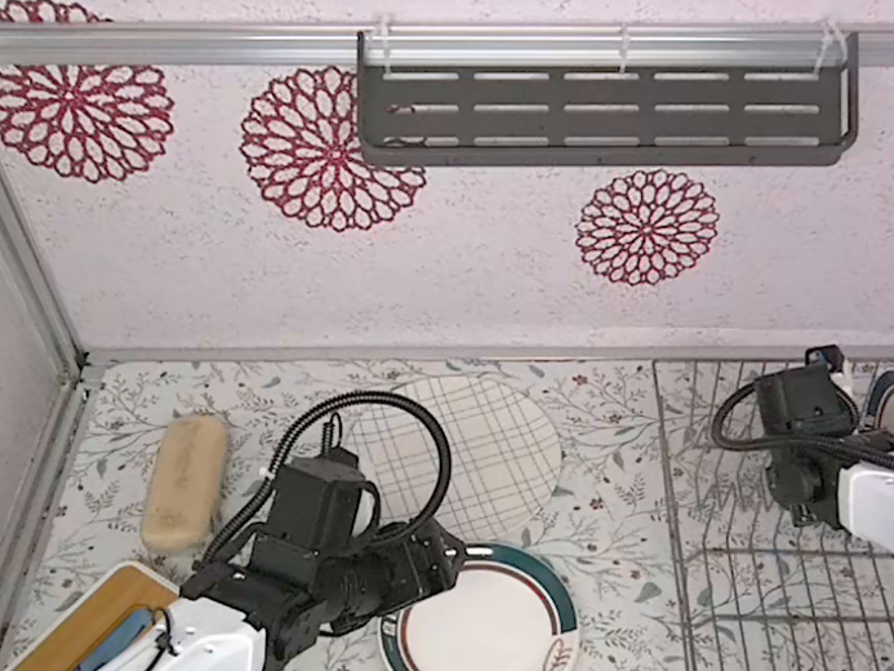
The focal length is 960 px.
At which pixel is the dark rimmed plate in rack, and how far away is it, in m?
(893, 395), 1.048 m
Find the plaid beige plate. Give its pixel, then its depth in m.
(505, 460), 1.123 m
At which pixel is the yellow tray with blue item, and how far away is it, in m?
(127, 592), 0.951 m
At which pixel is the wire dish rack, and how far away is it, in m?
(794, 630), 0.978 m
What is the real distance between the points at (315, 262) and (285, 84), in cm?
23.1
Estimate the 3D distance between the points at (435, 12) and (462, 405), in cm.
45.2
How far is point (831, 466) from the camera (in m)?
0.712
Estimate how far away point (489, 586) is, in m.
1.004
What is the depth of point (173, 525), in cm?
102.1
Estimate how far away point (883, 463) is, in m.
0.684
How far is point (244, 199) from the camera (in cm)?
109.7
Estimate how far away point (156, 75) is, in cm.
98.3
